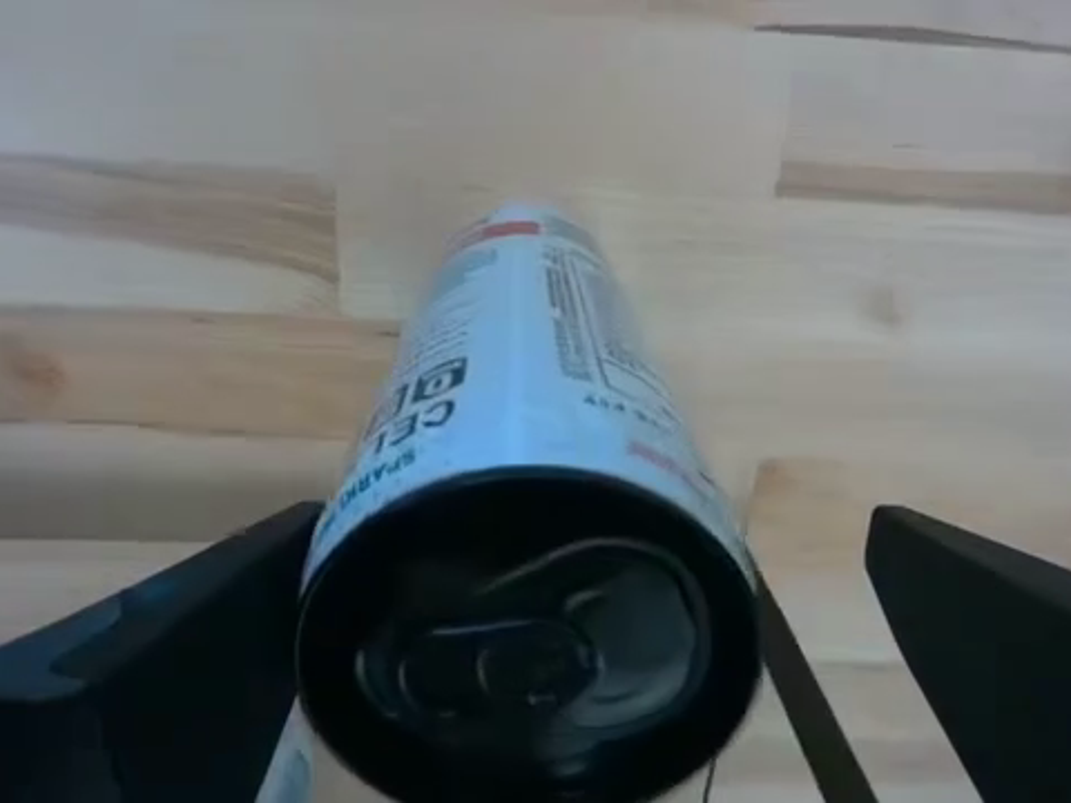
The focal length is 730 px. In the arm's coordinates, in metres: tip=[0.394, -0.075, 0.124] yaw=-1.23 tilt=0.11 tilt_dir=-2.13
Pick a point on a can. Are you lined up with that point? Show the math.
Can: pixel (532, 514)
Where the gripper would land: (604, 535)
Offset right in the picture ≈ -0.013 m
Offset up in the picture ≈ 0.021 m
Picture right, in the arm's axes = (cos(yaw), sin(yaw)) = (cos(-1.23), sin(-1.23)) = (0.334, -0.942)
Picture up, in the arm's axes = (-sin(yaw), cos(yaw)) = (0.942, 0.334)
Move = offset right × picture right + offset up × picture up = -0.013 × (0.334, -0.942) + 0.021 × (0.942, 0.334) = (0.015, 0.019) m
Goal = tip + move = (0.394, -0.075) + (0.015, 0.019) = (0.409, -0.056) m
Distance to move = √(0.015² + 0.019²) = 0.024 m
Lined up (within 0.02 m)? 0.024 ≥ 0.02, so no
